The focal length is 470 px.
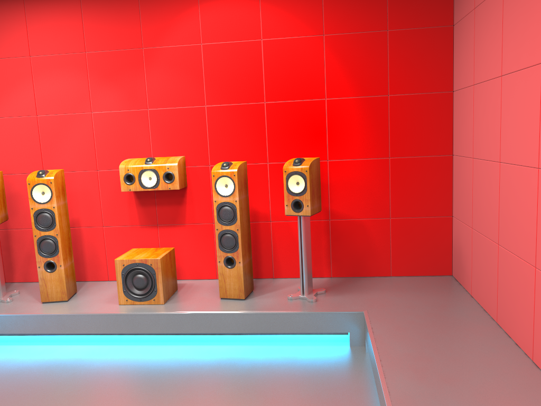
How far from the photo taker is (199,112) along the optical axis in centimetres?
393

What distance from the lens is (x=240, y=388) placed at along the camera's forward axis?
2778mm

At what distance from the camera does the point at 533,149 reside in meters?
2.33

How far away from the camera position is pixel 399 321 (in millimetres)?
3028

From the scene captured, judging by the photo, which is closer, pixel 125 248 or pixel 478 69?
pixel 478 69

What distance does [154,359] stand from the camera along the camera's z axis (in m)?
3.21

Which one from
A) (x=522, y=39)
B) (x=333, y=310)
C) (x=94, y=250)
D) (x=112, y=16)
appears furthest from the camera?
(x=94, y=250)

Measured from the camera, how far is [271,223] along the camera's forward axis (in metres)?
4.00

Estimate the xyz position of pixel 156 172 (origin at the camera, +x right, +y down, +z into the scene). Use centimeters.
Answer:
(-92, -25, 380)

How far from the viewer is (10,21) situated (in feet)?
13.1

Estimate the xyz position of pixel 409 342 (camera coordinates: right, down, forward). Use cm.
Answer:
(81, 81, 272)

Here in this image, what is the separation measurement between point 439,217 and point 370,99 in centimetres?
112

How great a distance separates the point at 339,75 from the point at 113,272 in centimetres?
261

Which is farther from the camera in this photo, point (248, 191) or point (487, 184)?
point (248, 191)

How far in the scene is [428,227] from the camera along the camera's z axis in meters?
3.87

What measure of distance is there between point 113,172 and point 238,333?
1.77 m

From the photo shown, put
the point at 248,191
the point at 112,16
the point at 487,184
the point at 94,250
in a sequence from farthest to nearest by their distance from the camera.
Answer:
the point at 94,250
the point at 112,16
the point at 248,191
the point at 487,184

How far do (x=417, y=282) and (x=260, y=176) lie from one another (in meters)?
1.55

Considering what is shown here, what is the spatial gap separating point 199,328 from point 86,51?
2483 millimetres

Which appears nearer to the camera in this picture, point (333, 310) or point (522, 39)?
point (522, 39)

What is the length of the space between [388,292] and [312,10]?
228 cm

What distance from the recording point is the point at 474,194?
328cm

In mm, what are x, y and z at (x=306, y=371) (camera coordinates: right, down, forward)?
(227, 1058, 2945)
